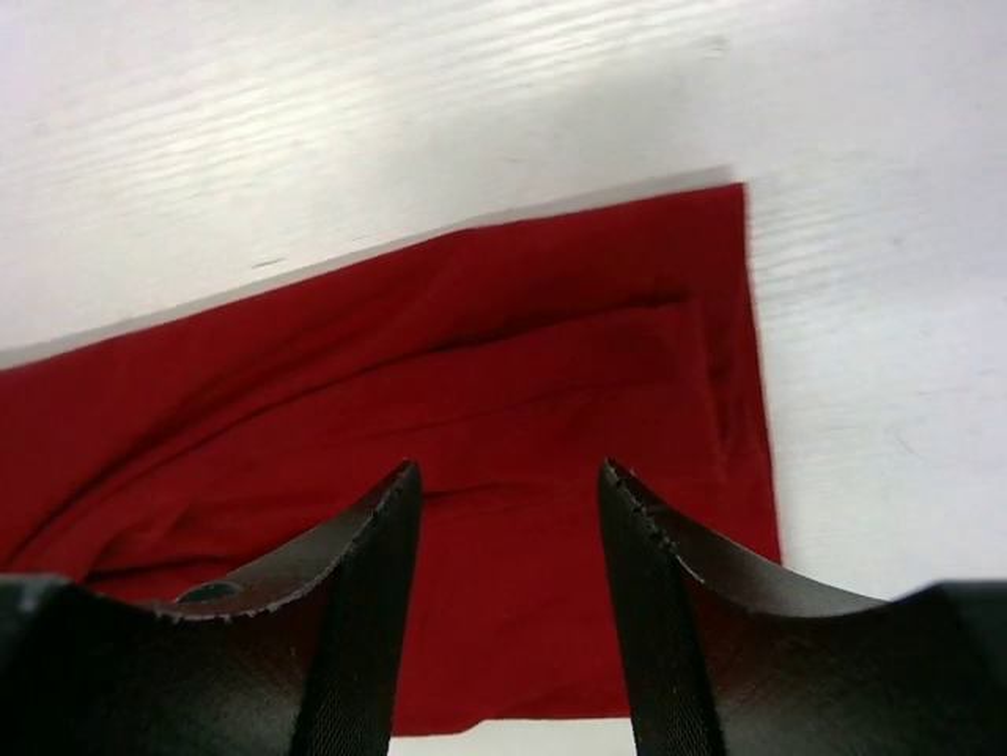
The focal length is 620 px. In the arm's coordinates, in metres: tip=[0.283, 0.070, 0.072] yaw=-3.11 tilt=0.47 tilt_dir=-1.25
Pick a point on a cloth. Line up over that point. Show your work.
Cloth: pixel (512, 355)
Where the gripper would land: (535, 378)
Gap right in the picture ~ -0.007 m
Gap up in the picture ~ 0.007 m
Picture right, in the arm's axes = (cos(yaw), sin(yaw)) = (cos(-3.11), sin(-3.11)) = (-1.000, -0.032)
Picture up, in the arm's axes = (-sin(yaw), cos(yaw)) = (0.032, -1.000)
Move = gap right * picture right + gap up * picture up = -0.007 * (-1.000, -0.032) + 0.007 * (0.032, -1.000) = (0.007, -0.007) m
New position = tip + move = (0.283, 0.070) + (0.007, -0.007) = (0.290, 0.063) m
Distance to move = sqrt(0.007**2 + (-0.007)**2) = 0.010 m
Lined up already (within 0.02 m)? 0.010 < 0.02, so yes
